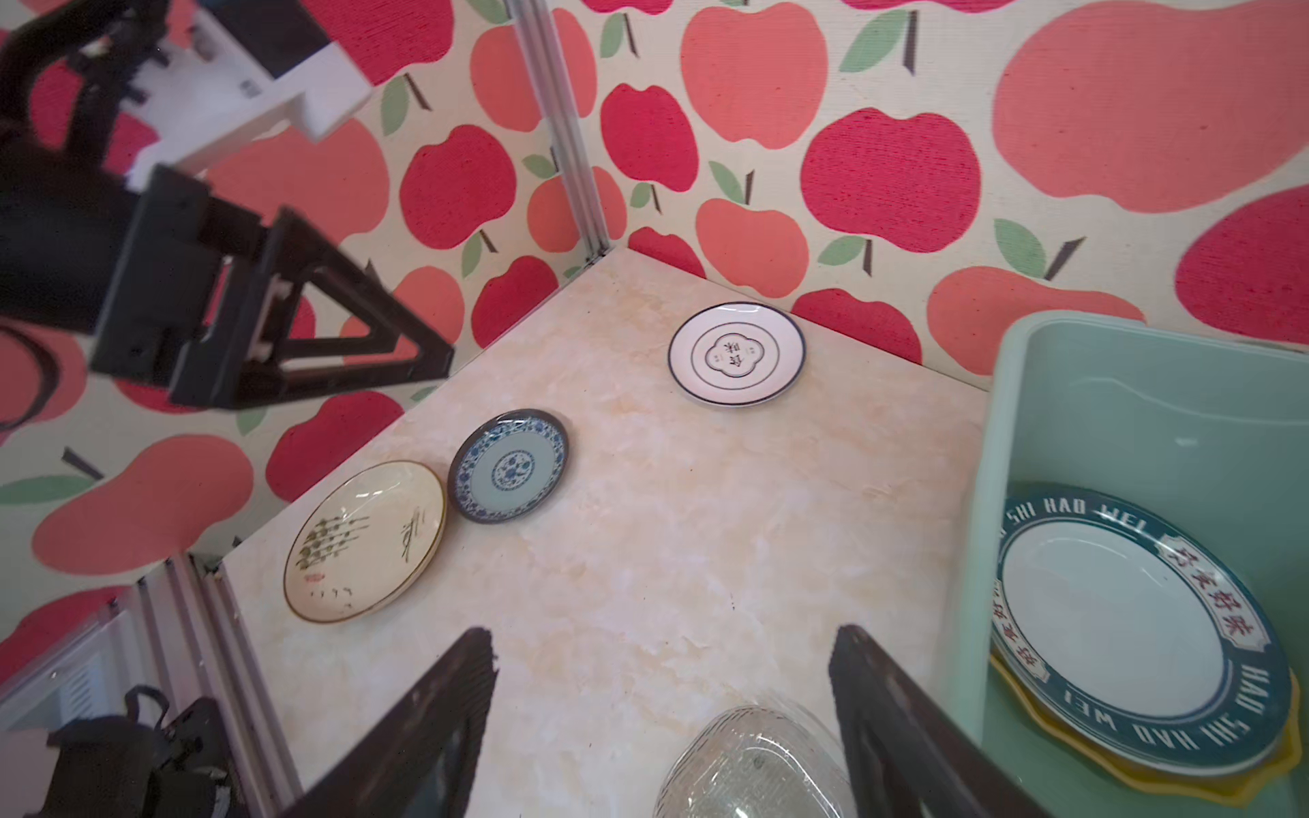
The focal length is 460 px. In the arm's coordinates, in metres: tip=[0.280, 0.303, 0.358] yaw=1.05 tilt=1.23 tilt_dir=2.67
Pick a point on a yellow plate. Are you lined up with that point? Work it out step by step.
Yellow plate: at (1190, 784)
Going straight down, the gripper lands at: (729, 795)
Gap right in the picture: about 0.292 m
Gap up in the picture: about -0.003 m
Picture right, in the arm's axes = (cos(yaw), sin(yaw)) = (cos(1.05), sin(1.05)) = (0.498, 0.867)
Picture up, in the arm's axes = (-sin(yaw), cos(yaw)) = (-0.867, 0.498)
Move = gap right * picture right + gap up * picture up = 0.292 * (0.498, 0.867) + (-0.003) * (-0.867, 0.498) = (0.148, 0.252) m
Target = tip + move = (0.280, 0.303) + (0.148, 0.252) = (0.428, 0.555) m
Distance to move = sqrt(0.148^2 + 0.252^2) = 0.292 m
Lined up (within 0.02 m)? 0.292 >= 0.02, so no
